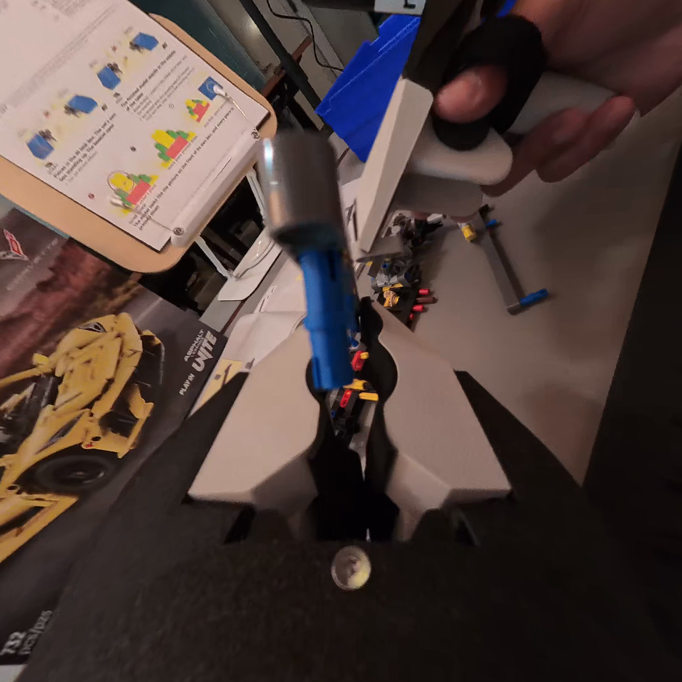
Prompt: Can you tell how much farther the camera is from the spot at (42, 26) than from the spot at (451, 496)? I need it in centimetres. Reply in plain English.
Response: Around 37.9 cm deeper.

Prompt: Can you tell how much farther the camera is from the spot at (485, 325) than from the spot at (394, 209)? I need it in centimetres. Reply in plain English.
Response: Around 4.1 cm deeper.

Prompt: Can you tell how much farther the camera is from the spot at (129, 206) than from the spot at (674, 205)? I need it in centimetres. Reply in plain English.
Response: Around 29.5 cm deeper.

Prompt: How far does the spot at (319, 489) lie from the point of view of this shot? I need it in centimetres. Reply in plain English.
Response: The camera is 7.2 cm from the spot at (319, 489).

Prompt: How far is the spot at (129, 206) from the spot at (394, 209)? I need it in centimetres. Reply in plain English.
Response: roughly 43.5 cm

